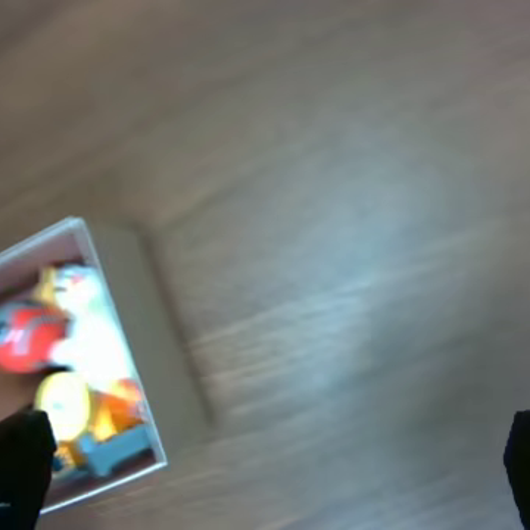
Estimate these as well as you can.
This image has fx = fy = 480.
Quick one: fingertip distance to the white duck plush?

31.3 cm

